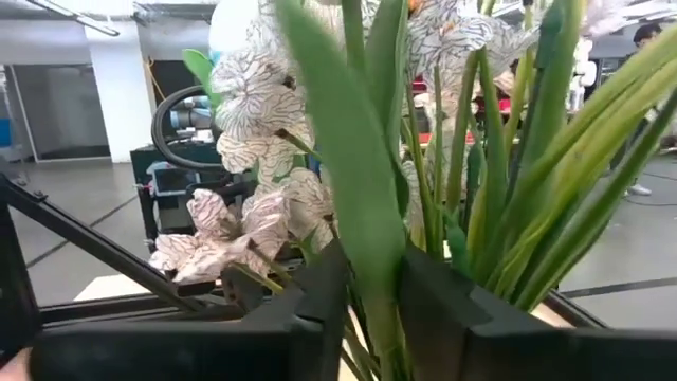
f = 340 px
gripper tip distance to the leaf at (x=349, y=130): 1.7 inches
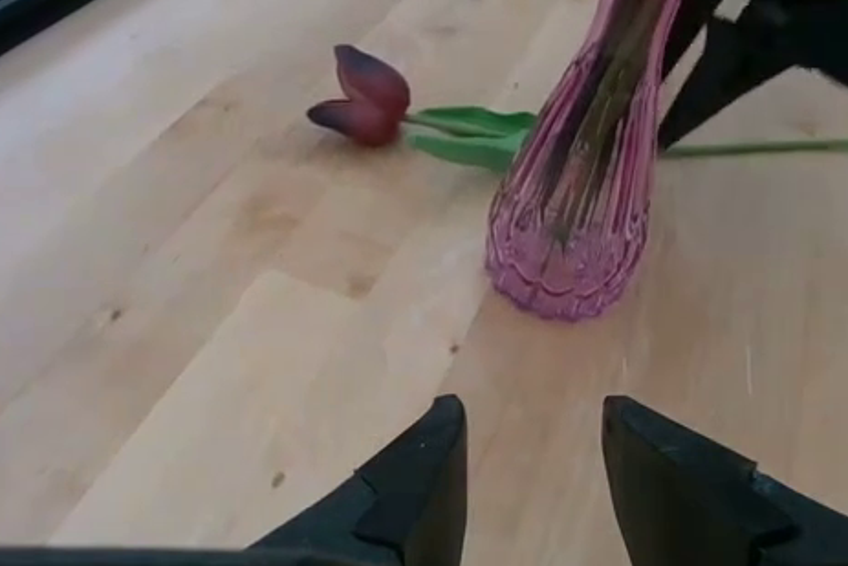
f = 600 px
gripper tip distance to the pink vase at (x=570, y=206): 5.3 inches
